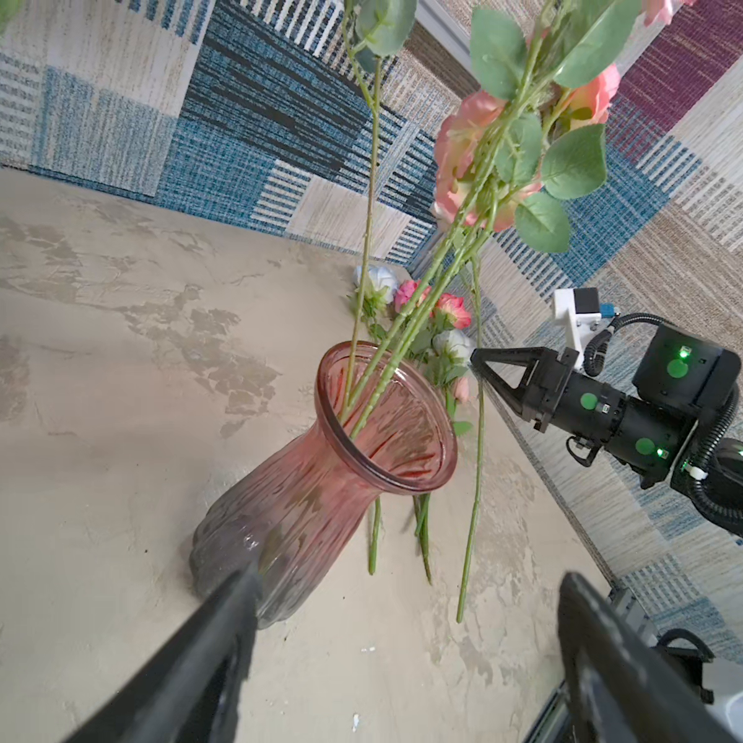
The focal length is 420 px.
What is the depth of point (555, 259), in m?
0.804
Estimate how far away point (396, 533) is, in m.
0.473
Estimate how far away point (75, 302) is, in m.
0.403
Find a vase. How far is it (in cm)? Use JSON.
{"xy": [280, 524], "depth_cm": 26.8}
